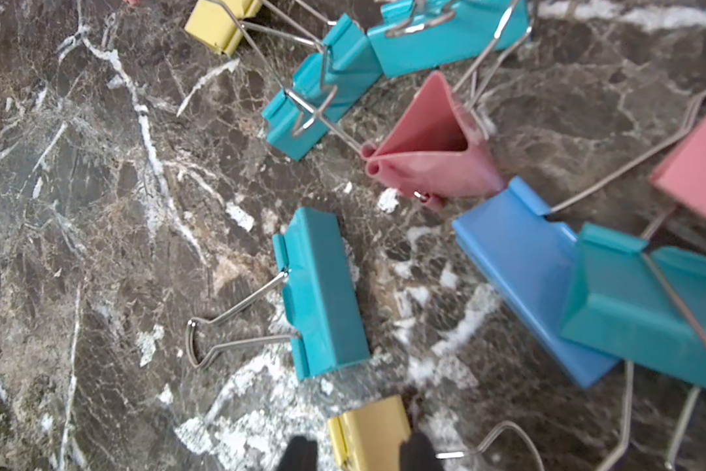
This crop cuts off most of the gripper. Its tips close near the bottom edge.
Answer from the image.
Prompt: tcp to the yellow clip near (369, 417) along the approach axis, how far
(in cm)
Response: 2.7

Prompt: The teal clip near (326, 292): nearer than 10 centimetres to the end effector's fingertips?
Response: Yes

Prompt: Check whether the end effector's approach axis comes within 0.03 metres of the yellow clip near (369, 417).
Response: Yes

